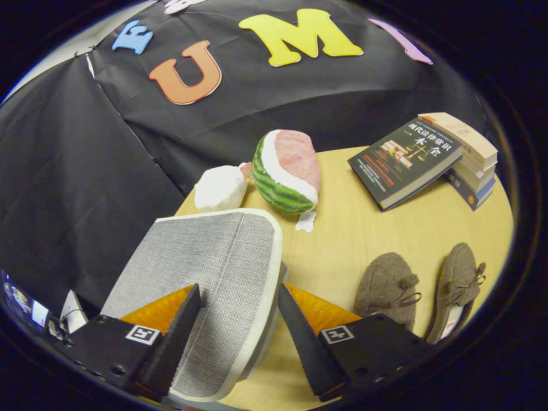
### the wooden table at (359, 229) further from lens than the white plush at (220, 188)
No.

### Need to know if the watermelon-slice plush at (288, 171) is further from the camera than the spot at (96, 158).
No.

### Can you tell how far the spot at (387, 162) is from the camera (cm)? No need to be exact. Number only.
34

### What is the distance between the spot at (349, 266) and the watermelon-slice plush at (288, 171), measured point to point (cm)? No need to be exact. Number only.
23

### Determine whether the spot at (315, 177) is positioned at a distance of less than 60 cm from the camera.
Yes.

